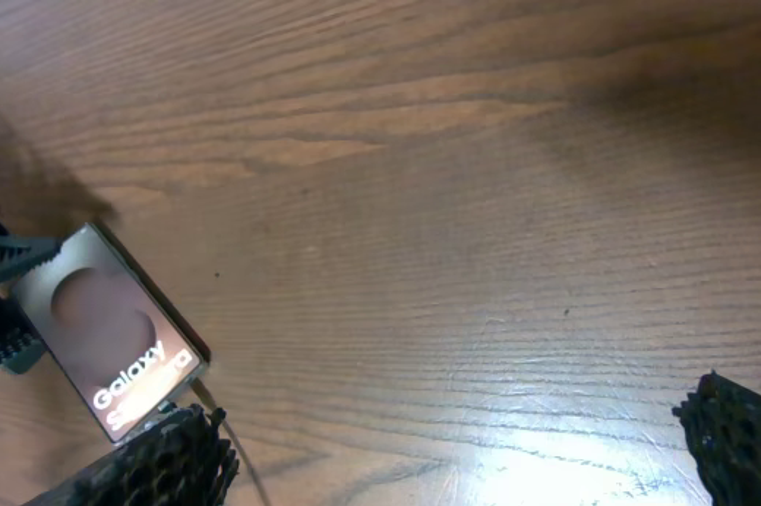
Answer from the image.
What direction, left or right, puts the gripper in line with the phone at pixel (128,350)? left
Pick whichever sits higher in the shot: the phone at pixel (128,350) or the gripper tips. the phone at pixel (128,350)
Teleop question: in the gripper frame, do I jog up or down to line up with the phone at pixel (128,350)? down
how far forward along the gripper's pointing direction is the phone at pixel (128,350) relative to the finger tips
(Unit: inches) 8.3
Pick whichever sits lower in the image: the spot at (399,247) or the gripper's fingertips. the gripper's fingertips
